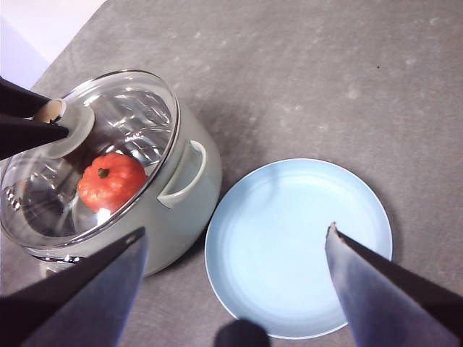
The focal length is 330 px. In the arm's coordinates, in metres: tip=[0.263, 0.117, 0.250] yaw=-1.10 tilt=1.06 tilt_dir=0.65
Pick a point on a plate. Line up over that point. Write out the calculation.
Plate: at (289, 246)
Spot straight below the gripper: (311, 344)
Offset right in the picture ≈ -0.010 m
Offset up in the picture ≈ 0.098 m
Picture right, in the arm's axes = (cos(yaw), sin(yaw)) = (cos(-1.10), sin(-1.10)) = (0.454, -0.891)
Picture up, in the arm's axes = (-sin(yaw), cos(yaw)) = (0.891, 0.454)
Move = offset right × picture right + offset up × picture up = -0.010 × (0.454, -0.891) + 0.098 × (0.891, 0.454) = (0.083, 0.053) m
Target = tip + move = (0.263, 0.117) + (0.083, 0.053) = (0.346, 0.170) m
Length of the move = √(0.083² + 0.053²) = 0.098 m
Lined up to begin with (within 0.02 m)? 0.098 ≥ 0.02, so no
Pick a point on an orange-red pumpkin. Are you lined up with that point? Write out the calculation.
Orange-red pumpkin: at (111, 181)
Spot straight below the gripper: (311, 344)
Offset right in the picture ≈ -0.193 m
Offset up in the picture ≈ 0.160 m
Picture right, in the arm's axes = (cos(yaw), sin(yaw)) = (cos(-1.10), sin(-1.10)) = (0.454, -0.891)
Picture up, in the arm's axes = (-sin(yaw), cos(yaw)) = (0.891, 0.454)
Move = offset right × picture right + offset up × picture up = -0.193 × (0.454, -0.891) + 0.160 × (0.891, 0.454) = (0.055, 0.245) m
Target = tip + move = (0.263, 0.117) + (0.055, 0.245) = (0.318, 0.362) m
Length of the move = √(0.055² + 0.245²) = 0.251 m
Lined up (within 0.02 m)? 0.251 ≥ 0.02, so no
